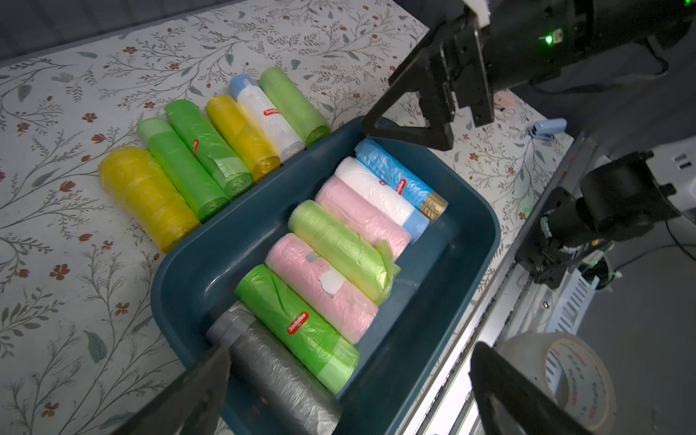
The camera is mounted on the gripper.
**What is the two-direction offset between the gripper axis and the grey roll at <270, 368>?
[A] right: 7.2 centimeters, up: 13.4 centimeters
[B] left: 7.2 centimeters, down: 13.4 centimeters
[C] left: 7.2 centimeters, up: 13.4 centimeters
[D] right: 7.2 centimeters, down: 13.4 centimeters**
[B]

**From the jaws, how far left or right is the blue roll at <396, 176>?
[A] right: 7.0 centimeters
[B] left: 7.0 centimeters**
[A]

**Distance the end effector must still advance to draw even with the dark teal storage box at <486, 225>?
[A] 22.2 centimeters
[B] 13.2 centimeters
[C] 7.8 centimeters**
[A]

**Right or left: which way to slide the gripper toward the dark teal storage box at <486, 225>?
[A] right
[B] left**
[A]

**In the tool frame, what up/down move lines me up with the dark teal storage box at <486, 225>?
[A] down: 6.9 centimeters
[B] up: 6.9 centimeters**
[A]

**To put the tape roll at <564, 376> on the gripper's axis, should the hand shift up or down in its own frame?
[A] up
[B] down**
[B]

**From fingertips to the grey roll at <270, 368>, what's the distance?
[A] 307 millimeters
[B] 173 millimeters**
[B]

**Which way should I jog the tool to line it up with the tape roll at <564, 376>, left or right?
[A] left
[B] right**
[B]

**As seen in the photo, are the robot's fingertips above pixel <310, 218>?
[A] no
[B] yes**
[A]

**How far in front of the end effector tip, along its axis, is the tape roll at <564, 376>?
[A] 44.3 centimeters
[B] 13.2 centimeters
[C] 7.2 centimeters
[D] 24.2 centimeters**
[B]

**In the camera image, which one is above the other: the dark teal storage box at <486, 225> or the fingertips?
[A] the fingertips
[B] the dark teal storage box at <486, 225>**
[B]

